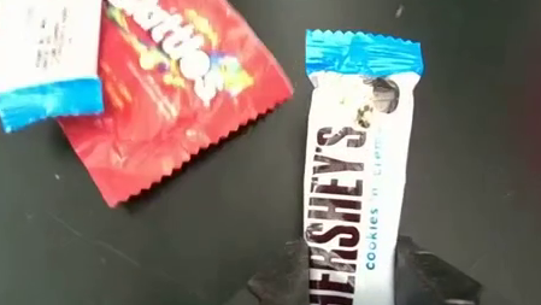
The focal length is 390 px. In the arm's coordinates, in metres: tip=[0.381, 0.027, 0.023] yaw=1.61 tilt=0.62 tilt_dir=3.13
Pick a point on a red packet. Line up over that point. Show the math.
Red packet: at (170, 78)
Spot straight below the gripper: (350, 261)
Error right in the image ≈ -0.060 m
Error up in the image ≈ 0.063 m
Image right, in the arm's axes = (cos(yaw), sin(yaw)) = (cos(1.61), sin(1.61)) = (-0.039, 0.999)
Image up, in the arm's axes = (-sin(yaw), cos(yaw)) = (-0.999, -0.039)
Move = error right * image right + error up * image up = -0.060 * (-0.039, 0.999) + 0.063 * (-0.999, -0.039) = (-0.061, -0.062) m
New position = tip + move = (0.381, 0.027) + (-0.061, -0.062) = (0.320, -0.035) m
Length of the move = sqrt((-0.061)^2 + (-0.062)^2) = 0.087 m
Lined up before moving (within 0.02 m)? 0.087 >= 0.02, so no
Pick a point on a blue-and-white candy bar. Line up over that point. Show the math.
Blue-and-white candy bar: at (358, 187)
Spot straight below the gripper: (350, 261)
Error right in the image ≈ 0.002 m
Error up in the image ≈ 0.019 m
Image right, in the arm's axes = (cos(yaw), sin(yaw)) = (cos(1.61), sin(1.61)) = (-0.039, 0.999)
Image up, in the arm's axes = (-sin(yaw), cos(yaw)) = (-0.999, -0.039)
Move = error right * image right + error up * image up = 0.002 * (-0.039, 0.999) + 0.019 * (-0.999, -0.039) = (-0.019, 0.001) m
New position = tip + move = (0.381, 0.027) + (-0.019, 0.001) = (0.362, 0.028) m
Length of the move = sqrt((-0.019)^2 + 0.001^2) = 0.019 m
Lined up before moving (within 0.02 m)? 0.019 < 0.02, so yes
